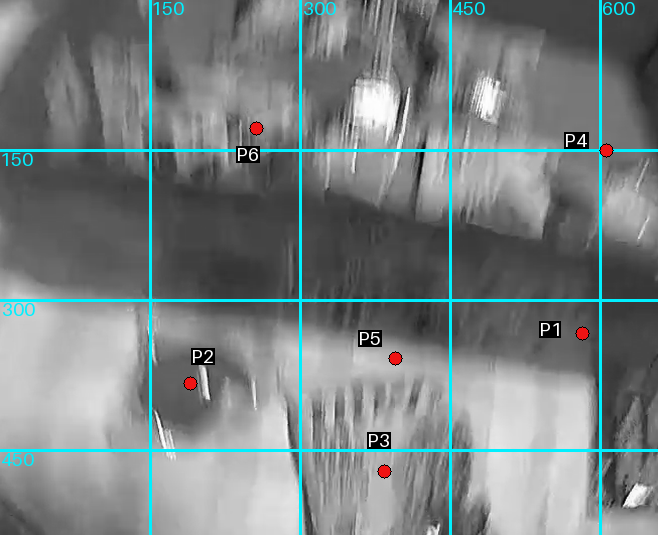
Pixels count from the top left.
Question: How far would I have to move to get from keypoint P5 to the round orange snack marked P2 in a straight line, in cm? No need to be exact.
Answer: 9 cm

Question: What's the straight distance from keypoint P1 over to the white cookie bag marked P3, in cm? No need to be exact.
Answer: 10 cm

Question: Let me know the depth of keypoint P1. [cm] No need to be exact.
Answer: 23 cm

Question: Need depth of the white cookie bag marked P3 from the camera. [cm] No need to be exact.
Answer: 23 cm

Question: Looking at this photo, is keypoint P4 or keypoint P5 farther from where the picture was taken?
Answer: keypoint P4

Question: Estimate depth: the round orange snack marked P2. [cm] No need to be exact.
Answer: 23 cm

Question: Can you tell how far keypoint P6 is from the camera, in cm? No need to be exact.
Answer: 22 cm

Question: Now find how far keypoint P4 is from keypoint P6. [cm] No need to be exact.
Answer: 22 cm

